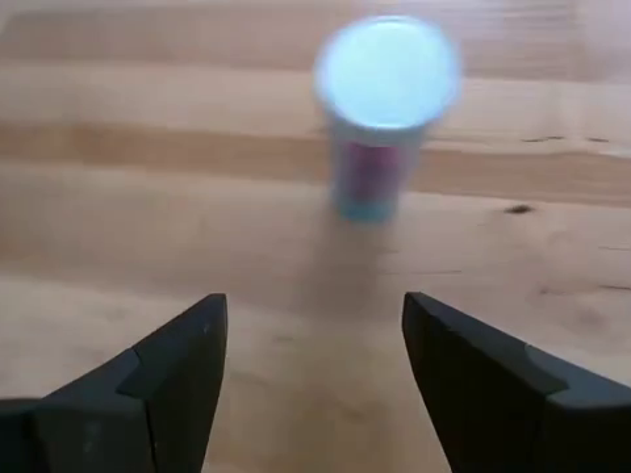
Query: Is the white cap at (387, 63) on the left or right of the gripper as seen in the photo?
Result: Looks like right.
